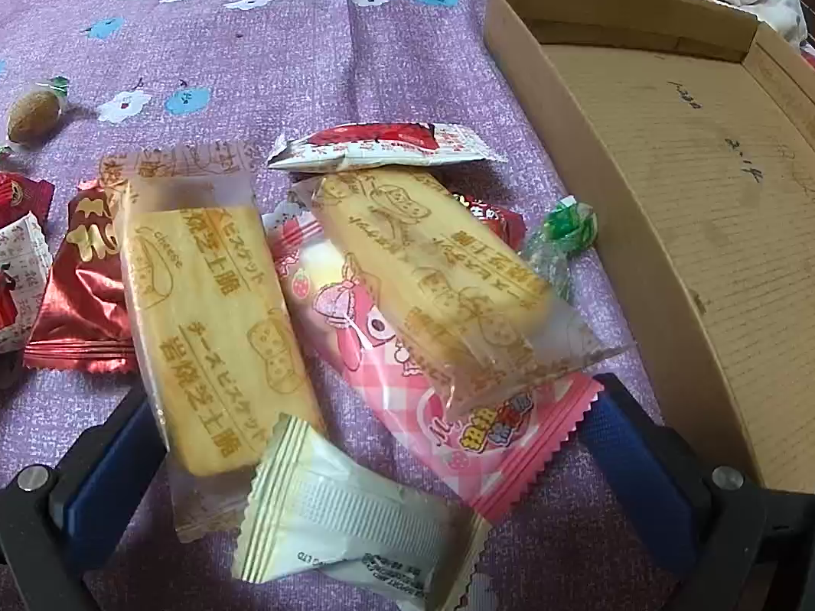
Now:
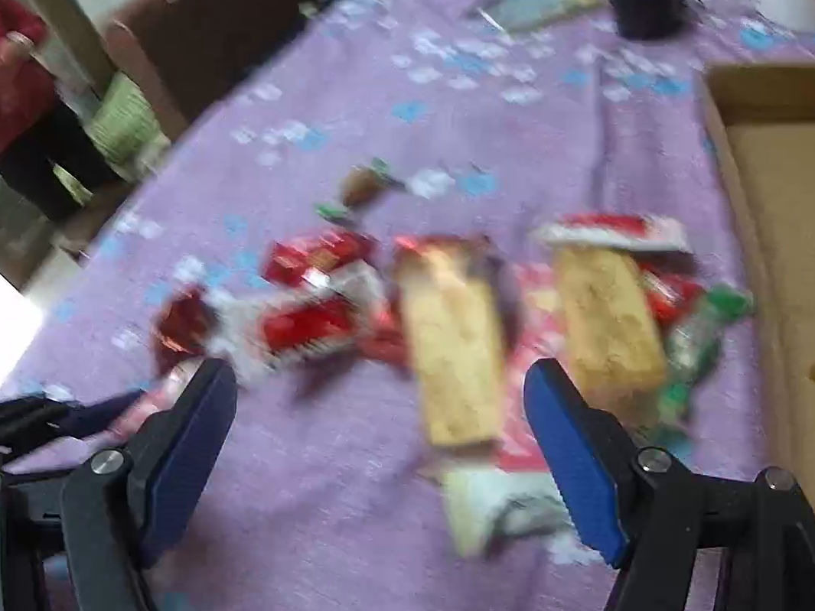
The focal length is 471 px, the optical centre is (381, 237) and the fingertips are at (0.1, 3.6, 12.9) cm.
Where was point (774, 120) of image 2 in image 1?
[562, 42]
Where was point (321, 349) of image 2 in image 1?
out of view
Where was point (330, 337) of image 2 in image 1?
out of view
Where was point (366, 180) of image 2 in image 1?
[40, 105]
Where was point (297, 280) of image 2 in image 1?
out of view
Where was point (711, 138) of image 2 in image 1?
[495, 49]
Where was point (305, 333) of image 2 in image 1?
out of view
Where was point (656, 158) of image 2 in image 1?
[425, 66]
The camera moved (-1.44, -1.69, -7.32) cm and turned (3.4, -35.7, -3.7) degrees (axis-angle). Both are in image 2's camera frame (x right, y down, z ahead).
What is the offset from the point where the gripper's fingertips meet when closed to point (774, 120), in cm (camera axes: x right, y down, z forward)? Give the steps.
In image 1: (562, 42)
Lens distortion: too large to triangulate
Estimated depth ≈ 19.5 cm
Right of the camera ≈ 22.8 cm
Down from the camera ≈ -6.8 cm
Offset = (right, down, depth) − fingertips = (22.8, -6.8, 19.5) − (0.1, 3.6, 12.9) = (22.7, -10.4, 6.6) cm
If I closed now, would that point be between the fingertips? no
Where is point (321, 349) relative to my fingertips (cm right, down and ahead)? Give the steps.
In image 1: out of view, so can't triangulate
Estimated depth ≈ 21.1 cm
Right of the camera = (x − centre x) × depth ÷ focal length = (321 − 381) × 21.1 ÷ 471 = -2.7 cm
Down from the camera = (y − centre y) × depth ÷ focal length = (349 − 237) × 21.1 ÷ 471 = 5.0 cm
Offset = (right, down, depth) − fingertips = (-2.7, 5.0, 21.1) − (0.1, 3.6, 12.9) = (-2.8, 1.4, 8.2) cm
If I closed now, would that point be between the fingertips? no
